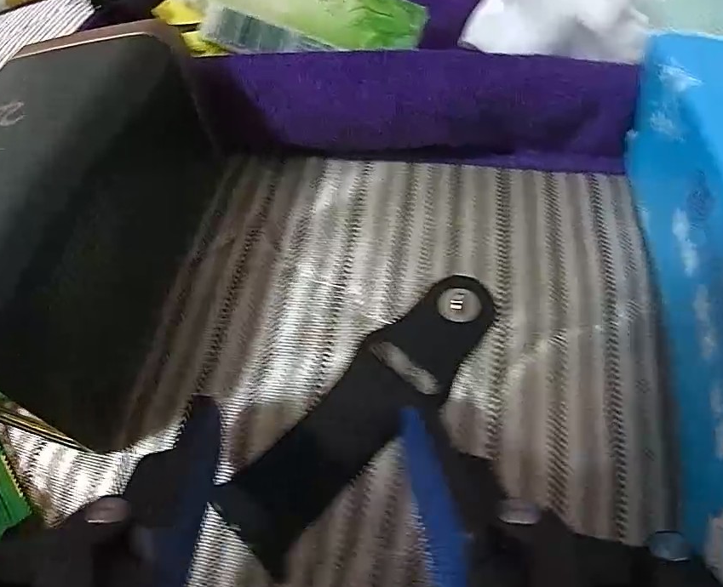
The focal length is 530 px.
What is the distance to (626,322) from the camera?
0.137m

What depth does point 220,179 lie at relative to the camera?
181 mm

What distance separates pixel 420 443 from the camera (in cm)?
10.5

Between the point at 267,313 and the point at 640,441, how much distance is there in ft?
0.359

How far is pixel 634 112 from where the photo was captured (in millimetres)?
144

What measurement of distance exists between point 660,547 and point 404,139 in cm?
13.9

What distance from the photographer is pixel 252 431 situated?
0.131m

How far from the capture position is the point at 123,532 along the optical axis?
0.227ft

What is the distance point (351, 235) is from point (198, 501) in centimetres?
9.8

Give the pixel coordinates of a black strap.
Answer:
(371,406)

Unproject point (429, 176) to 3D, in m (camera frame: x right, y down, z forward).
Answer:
(0.023, -0.039, 0.174)

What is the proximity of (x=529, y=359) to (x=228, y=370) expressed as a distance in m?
0.082

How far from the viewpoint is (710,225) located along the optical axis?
99mm

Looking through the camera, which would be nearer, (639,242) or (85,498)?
(85,498)

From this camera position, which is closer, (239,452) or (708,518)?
(708,518)

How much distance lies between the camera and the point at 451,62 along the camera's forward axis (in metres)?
0.146

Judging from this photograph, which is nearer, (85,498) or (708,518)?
(708,518)

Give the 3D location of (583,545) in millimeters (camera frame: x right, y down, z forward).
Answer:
(38, 42, 76)
